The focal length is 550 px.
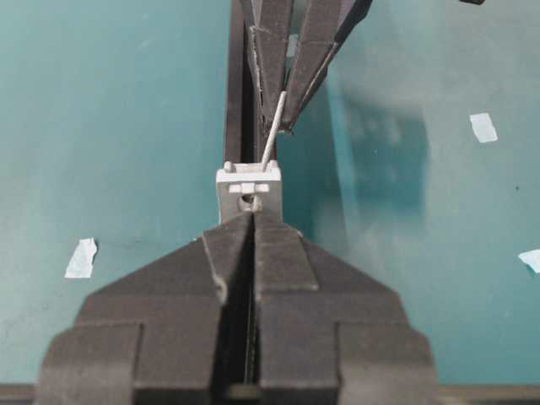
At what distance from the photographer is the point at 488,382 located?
18.7 cm

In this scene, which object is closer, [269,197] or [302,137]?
[269,197]

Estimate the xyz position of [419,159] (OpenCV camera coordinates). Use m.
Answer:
(0.069, -0.023, 0.245)

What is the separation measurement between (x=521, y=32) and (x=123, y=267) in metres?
0.240

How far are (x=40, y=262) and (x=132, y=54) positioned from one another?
0.128 m

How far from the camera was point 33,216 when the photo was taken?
22.8cm

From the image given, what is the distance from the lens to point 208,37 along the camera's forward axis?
0.973 ft

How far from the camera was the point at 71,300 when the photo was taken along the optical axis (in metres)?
0.205

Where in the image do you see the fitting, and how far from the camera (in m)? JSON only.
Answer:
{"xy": [248, 187], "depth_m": 0.173}

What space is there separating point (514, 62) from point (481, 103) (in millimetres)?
37

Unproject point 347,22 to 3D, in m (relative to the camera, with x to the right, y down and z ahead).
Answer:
(0.027, -0.062, 0.181)

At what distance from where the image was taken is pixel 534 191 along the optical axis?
0.764 feet

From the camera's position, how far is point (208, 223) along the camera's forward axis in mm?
224

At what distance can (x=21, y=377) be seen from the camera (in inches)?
7.42

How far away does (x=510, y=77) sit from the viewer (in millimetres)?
274

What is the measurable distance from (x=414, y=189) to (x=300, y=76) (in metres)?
0.085

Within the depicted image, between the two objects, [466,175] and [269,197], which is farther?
[466,175]

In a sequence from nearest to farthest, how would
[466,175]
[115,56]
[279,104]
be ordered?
1. [279,104]
2. [466,175]
3. [115,56]
